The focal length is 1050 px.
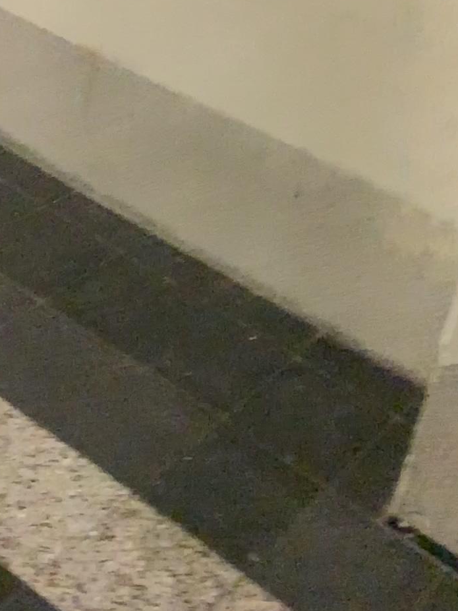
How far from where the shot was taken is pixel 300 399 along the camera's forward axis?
66.8 inches

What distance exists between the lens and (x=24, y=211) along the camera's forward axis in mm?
2006

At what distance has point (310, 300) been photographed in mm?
1819

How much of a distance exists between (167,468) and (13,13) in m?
0.95

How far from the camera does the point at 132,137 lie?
191cm

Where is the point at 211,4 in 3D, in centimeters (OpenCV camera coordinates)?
(-3, -48, 166)

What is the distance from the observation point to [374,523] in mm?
1520

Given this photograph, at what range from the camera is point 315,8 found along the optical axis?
154 cm

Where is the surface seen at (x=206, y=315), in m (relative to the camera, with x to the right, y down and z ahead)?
(-0.04, 0.02, 1.83)

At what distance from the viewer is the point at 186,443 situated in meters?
1.60

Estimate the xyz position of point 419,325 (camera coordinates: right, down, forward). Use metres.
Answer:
(0.31, 0.03, 1.68)

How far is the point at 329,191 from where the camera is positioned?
5.48 ft

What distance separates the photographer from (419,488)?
1.49 metres
